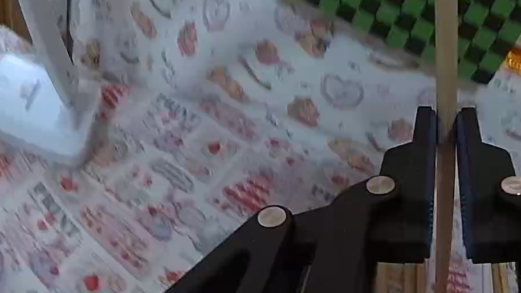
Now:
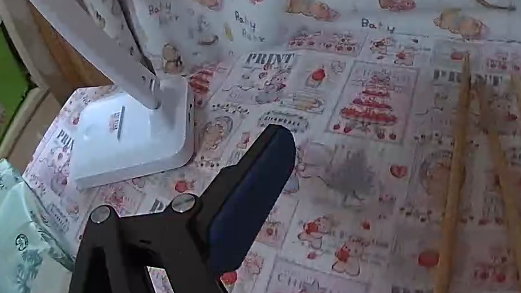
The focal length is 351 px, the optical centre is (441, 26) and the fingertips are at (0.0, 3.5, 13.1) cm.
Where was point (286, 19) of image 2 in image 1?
[204, 83]
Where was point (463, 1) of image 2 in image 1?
[358, 138]
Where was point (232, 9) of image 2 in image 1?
[161, 46]
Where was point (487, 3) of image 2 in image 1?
[379, 146]
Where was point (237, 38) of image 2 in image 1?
[155, 73]
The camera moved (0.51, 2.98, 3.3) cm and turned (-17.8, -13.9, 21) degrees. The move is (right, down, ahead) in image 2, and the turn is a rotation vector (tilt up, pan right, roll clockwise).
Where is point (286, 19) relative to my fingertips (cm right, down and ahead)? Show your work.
In image 1: (204, 83)
Lens distortion: too large to triangulate
Estimated depth ≈ 28.9 cm
Right of the camera ≈ -13.7 cm
Down from the camera ≈ -0.6 cm
Offset = (right, down, depth) - fingertips = (-13.7, -0.6, 28.9) - (0.0, 3.5, 13.1) = (-13.7, -4.1, 15.8) cm
If I closed now, would that point be between the fingertips? no
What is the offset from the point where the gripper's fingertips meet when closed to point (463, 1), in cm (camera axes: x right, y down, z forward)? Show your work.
In image 1: (358, 138)
Lens distortion: too large to triangulate
Estimated depth ≈ 27.9 cm
Right of the camera = (x - centre x) * depth / focal length = (463 - 441) * 27.9 / 351 = 1.7 cm
Down from the camera = (y - centre y) * depth / focal length = (1 - 26) * 27.9 / 351 = -2.0 cm
Offset = (right, down, depth) - fingertips = (1.7, -2.0, 27.9) - (0.0, 3.5, 13.1) = (1.7, -5.5, 14.8) cm
If I closed now, would that point be between the fingertips? no
